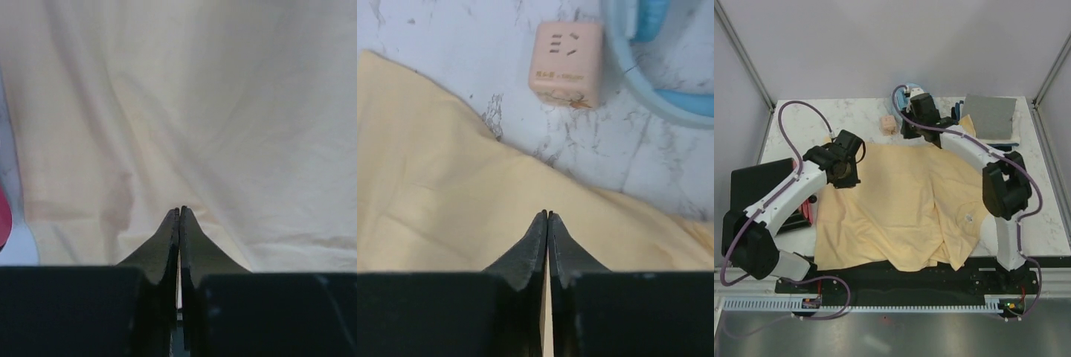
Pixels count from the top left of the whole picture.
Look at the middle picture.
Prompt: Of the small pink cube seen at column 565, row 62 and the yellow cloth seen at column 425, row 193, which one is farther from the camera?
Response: It's the yellow cloth.

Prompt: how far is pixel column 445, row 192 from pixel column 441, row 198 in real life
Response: roughly 0.007 m

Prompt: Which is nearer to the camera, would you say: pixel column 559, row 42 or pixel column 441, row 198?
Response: The closer one is pixel column 559, row 42.

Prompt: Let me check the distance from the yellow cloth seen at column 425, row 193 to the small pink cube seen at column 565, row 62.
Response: Straight line: 0.205 m.

